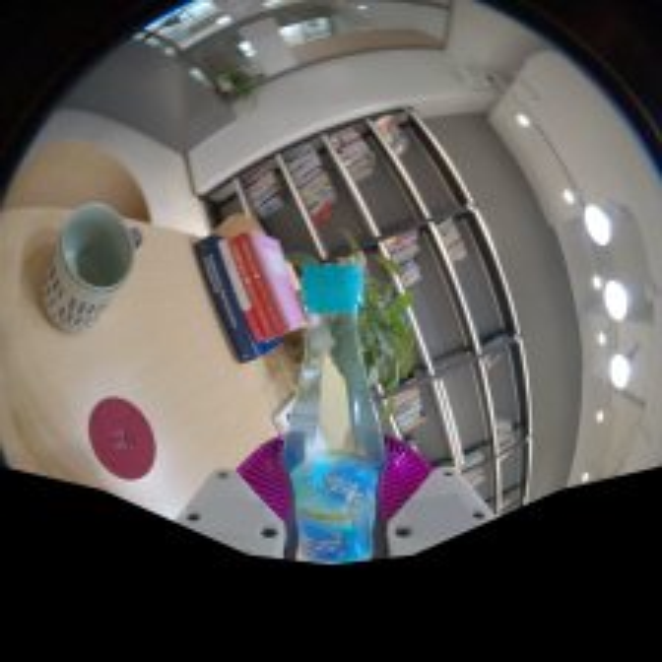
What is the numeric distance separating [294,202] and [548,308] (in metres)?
2.63

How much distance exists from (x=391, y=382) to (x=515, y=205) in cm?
234.7

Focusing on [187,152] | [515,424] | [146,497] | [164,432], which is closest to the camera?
[146,497]

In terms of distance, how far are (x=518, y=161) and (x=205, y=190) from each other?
3110 mm

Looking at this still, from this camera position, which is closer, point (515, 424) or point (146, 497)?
point (146, 497)

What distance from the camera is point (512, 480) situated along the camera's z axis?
2155 millimetres

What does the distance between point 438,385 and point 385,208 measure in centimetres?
150.2

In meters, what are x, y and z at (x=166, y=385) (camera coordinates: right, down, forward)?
(-0.213, 0.071, 0.278)

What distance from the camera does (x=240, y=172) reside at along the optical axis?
1.81 meters

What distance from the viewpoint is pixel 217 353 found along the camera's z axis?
41.1 cm

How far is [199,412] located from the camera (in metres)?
0.32

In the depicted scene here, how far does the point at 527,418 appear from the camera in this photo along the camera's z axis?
5.855ft

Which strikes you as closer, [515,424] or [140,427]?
[140,427]

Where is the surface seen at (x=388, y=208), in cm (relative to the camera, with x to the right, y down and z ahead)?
(47.2, -101.6, 195.4)

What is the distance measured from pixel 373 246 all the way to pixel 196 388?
1727 millimetres

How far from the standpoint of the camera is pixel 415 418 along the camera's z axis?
202.1cm

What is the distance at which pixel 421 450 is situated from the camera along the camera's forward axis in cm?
223.3

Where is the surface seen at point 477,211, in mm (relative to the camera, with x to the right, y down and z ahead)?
(1125, -920, 1611)

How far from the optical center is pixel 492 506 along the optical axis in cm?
213.8

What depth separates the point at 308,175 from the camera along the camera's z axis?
1.83 meters

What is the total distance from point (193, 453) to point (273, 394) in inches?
10.90

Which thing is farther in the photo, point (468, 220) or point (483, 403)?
point (483, 403)

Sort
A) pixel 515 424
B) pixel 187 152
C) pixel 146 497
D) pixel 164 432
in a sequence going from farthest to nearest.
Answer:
pixel 515 424, pixel 187 152, pixel 164 432, pixel 146 497
